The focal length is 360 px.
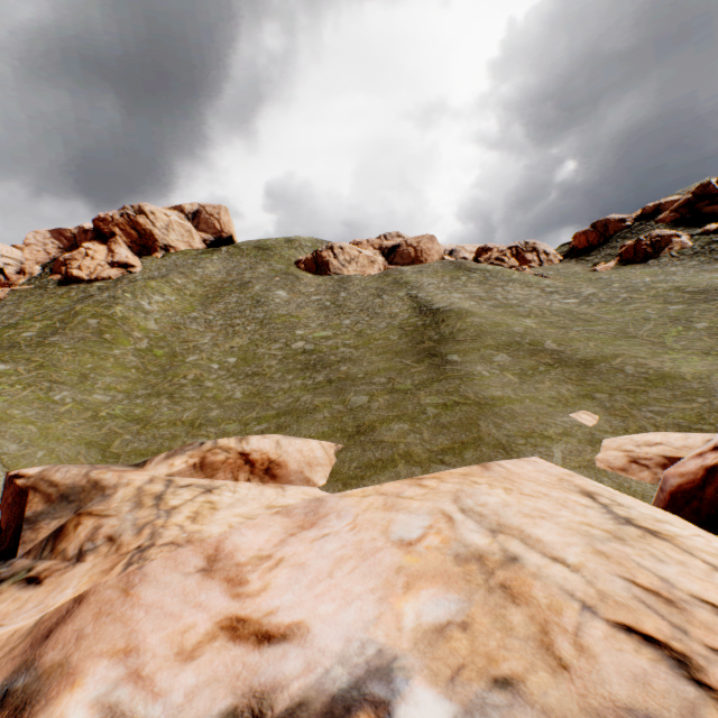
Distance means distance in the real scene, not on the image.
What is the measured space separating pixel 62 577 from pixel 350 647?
8954mm

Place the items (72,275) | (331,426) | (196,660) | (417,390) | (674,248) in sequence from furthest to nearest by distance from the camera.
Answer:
(72,275) > (674,248) > (417,390) > (331,426) > (196,660)

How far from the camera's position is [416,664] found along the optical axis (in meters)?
2.19

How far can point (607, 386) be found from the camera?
16469 mm

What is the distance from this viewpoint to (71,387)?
76.1 ft

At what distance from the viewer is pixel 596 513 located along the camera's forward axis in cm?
417

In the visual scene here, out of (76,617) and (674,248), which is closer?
(76,617)

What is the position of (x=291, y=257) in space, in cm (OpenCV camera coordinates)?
(-1334, -1996, 7056)

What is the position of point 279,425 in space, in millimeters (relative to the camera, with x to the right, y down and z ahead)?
(-4238, 3576, 19234)

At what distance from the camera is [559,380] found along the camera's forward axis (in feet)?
58.4

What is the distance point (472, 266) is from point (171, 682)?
5104 cm

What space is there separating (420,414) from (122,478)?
38.6 feet

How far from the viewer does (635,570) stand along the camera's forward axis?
3004 mm

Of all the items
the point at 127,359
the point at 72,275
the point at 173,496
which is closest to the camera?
the point at 173,496

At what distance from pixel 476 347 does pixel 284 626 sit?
21.8 metres

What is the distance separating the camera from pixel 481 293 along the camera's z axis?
36.7 m

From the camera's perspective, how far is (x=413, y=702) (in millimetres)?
1959

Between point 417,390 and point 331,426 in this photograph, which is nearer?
point 331,426

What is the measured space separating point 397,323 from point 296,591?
97.3ft

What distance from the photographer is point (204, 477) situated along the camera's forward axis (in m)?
12.9

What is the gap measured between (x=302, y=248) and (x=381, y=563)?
7885cm

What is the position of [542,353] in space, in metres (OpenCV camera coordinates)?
(10.61, -0.29, 20.77)

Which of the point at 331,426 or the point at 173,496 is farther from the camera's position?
the point at 331,426
